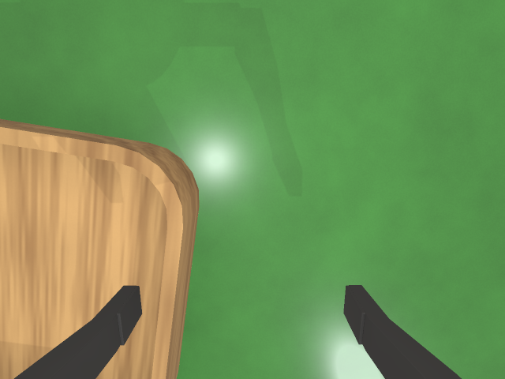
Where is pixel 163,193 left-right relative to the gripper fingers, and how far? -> Just about 1.5 inches to the left.
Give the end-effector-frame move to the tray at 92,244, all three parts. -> Move 4.0 inches to the left, 0.4 inches up and 1.7 inches forward.
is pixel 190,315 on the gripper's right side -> No
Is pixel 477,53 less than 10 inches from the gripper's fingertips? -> Yes
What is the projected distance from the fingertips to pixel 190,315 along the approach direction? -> 1.8 inches forward.
